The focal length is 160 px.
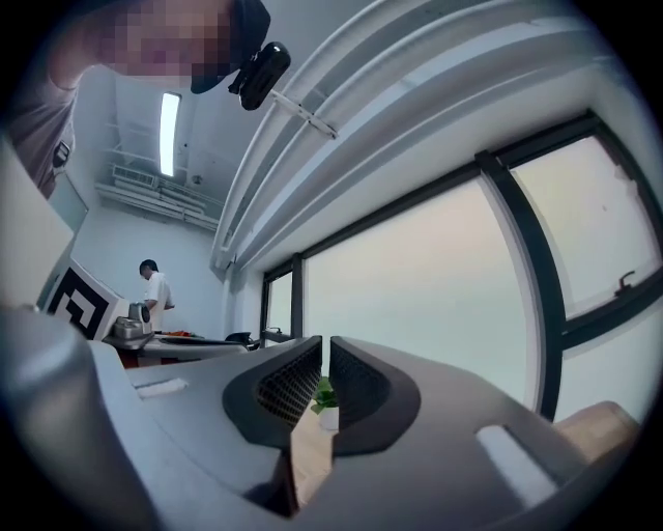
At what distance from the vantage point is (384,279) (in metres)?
0.895

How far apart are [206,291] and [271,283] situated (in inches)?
53.90

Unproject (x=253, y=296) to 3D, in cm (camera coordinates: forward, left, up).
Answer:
(195.0, 105.4, -44.0)

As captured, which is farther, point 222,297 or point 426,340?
point 222,297

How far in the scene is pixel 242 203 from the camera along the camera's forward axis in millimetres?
2540

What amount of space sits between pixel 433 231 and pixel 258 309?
2103 millimetres

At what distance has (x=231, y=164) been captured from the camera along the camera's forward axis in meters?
1.829

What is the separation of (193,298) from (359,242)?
275.4cm

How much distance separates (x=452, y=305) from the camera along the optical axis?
1.968 ft

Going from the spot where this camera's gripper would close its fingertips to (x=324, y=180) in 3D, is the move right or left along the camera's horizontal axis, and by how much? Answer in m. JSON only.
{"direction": "left", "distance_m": 0.042}

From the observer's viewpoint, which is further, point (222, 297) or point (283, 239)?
point (222, 297)

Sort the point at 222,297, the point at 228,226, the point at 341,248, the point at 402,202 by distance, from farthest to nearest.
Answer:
the point at 222,297 → the point at 228,226 → the point at 341,248 → the point at 402,202

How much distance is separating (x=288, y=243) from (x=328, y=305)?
25.54 inches

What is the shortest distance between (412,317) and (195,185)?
3433 mm

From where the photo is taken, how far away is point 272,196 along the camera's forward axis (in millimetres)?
1060

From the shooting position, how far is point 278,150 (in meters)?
1.695

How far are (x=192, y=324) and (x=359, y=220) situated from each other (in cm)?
287.1

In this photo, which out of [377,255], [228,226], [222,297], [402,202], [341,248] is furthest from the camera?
[222,297]

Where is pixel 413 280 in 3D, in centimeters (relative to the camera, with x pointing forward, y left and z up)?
(76.6, -43.0, -9.1)

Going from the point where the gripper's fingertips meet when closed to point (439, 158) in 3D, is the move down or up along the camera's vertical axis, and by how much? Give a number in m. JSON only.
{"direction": "up", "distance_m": 0.550}

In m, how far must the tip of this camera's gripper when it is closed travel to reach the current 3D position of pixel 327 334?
1.138

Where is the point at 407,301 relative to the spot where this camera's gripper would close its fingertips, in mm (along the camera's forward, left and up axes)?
(657, -404, -146)

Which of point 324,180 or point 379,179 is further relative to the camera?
point 324,180

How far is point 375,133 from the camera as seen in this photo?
68.1cm

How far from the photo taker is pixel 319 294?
4.279 ft

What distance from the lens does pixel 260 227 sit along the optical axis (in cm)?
149.4

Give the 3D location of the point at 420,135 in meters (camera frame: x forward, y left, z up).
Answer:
(0.515, -0.383, 0.556)
